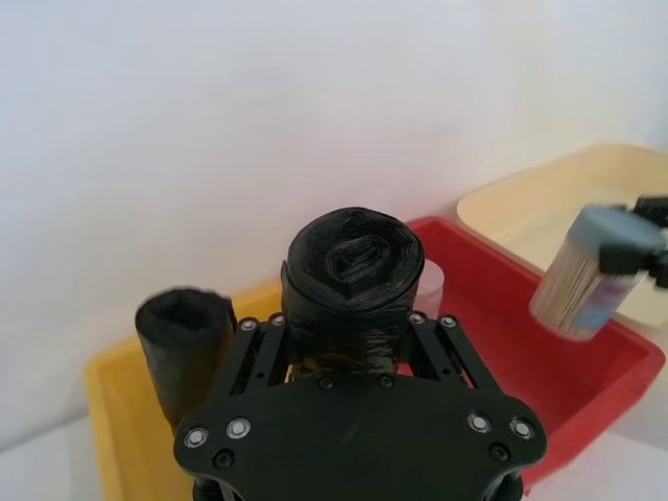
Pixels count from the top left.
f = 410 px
Question: How far into the scene is the garbage bag at x=355, y=256, counting from the camera (cm)? Reply in plain English.
Answer: It's roughly 13.9 cm from the lens.

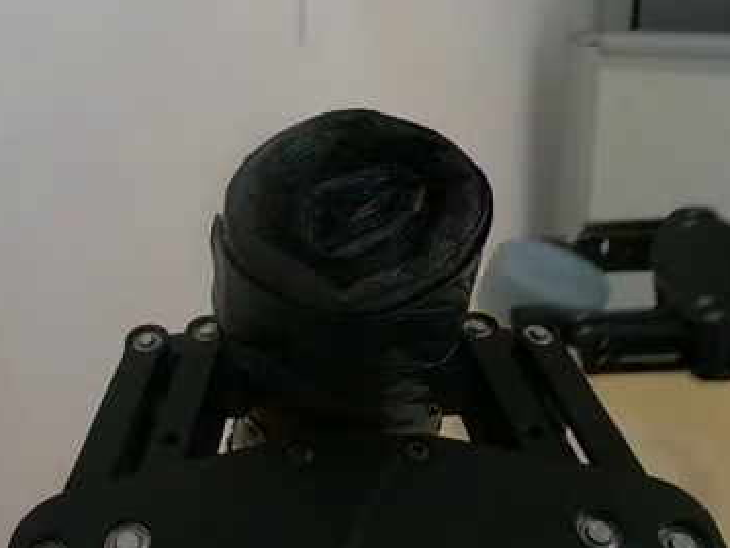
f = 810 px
Question: How far into the scene is the point at x=76, y=68, counting from the camera (cm)? Reply in plain English.
Answer: It's roughly 30.4 cm from the lens.

